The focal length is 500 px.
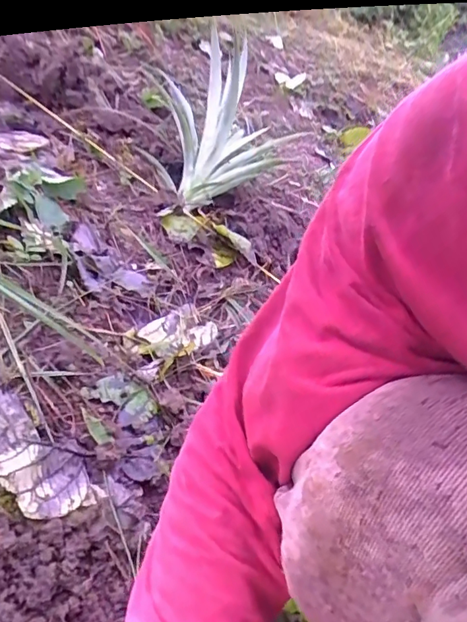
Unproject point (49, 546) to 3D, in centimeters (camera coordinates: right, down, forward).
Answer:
(-16.7, 21.4, 45.0)

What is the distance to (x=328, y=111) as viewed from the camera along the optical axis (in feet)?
6.27

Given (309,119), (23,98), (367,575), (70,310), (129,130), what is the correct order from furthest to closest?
1. (309,119)
2. (129,130)
3. (23,98)
4. (70,310)
5. (367,575)

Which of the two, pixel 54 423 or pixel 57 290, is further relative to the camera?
pixel 57 290

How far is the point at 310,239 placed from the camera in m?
0.30

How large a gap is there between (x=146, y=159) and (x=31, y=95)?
24.7 centimetres

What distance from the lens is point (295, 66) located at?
2085 mm

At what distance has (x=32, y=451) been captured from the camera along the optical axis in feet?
1.58

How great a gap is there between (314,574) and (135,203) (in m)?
0.80

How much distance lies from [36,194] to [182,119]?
1.774ft

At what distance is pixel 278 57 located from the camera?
2078mm

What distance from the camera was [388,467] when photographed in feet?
0.70

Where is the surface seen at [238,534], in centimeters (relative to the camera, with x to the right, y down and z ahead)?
(0.3, 14.3, 31.8)

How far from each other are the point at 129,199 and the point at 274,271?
1.007 ft

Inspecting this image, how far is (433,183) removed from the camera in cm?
23.0

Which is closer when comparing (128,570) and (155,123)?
(128,570)

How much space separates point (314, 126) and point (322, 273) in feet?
5.47

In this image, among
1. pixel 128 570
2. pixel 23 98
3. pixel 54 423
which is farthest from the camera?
pixel 23 98

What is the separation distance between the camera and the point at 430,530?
19.6 centimetres

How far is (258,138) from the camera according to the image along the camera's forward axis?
1.19m

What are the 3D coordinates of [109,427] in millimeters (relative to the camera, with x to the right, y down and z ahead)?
(-140, 132, 562)

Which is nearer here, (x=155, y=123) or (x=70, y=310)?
(x=70, y=310)

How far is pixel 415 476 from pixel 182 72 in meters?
1.62
